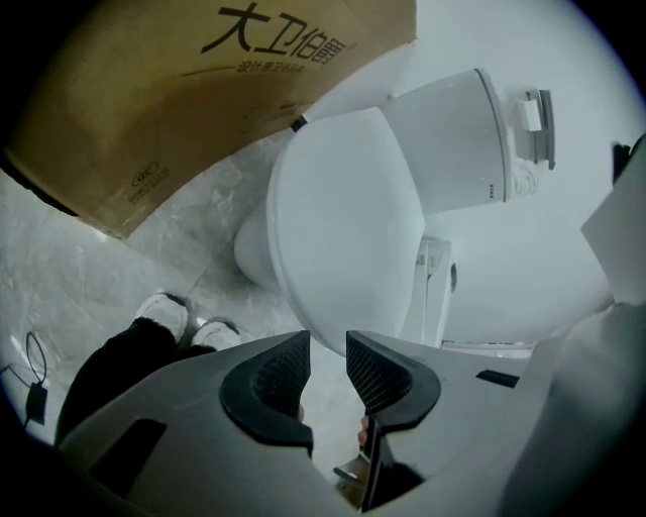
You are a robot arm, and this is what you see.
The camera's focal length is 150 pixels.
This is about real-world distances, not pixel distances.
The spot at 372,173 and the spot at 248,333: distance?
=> 20.8 in
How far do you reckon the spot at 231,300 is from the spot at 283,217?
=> 16.4 in
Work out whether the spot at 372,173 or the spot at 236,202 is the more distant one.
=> The spot at 236,202
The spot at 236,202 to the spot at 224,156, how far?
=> 6.5 in
